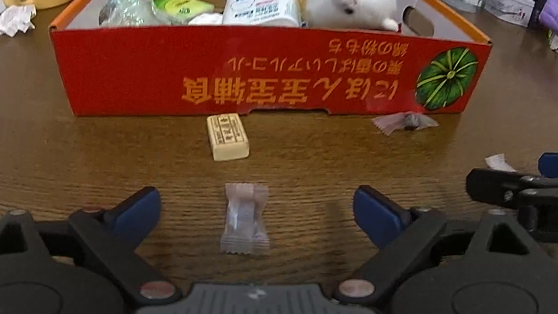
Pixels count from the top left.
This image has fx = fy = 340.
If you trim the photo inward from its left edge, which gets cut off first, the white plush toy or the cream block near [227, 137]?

the cream block

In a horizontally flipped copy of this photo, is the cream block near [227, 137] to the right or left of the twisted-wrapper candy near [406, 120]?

right

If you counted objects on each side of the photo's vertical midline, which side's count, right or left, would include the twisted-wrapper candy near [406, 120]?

right

